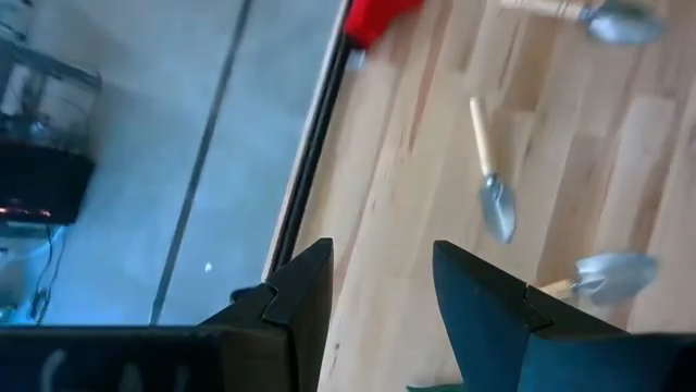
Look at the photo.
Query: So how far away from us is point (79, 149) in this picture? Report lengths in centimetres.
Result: 254.5 cm.
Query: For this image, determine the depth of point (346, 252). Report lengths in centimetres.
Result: 49.3 cm.
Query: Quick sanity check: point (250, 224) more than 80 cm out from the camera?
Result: Yes.
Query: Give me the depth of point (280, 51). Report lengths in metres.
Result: 1.920 m.
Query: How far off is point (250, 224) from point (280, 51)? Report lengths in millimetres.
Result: 952 mm.
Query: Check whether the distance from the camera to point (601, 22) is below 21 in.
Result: Yes.
